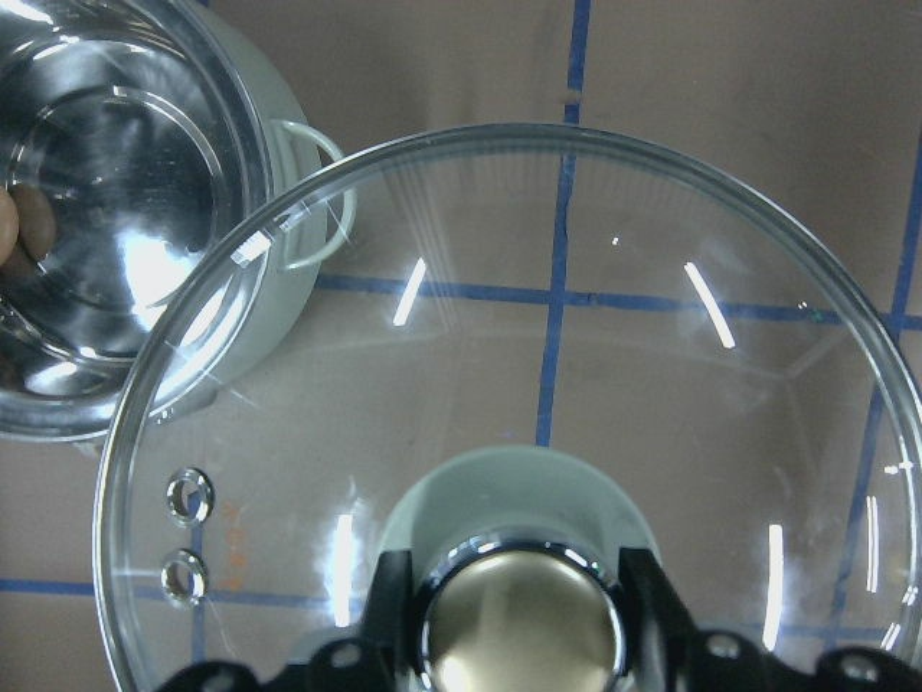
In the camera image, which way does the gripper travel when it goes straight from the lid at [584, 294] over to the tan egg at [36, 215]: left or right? left
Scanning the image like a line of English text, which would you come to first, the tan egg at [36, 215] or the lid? the tan egg
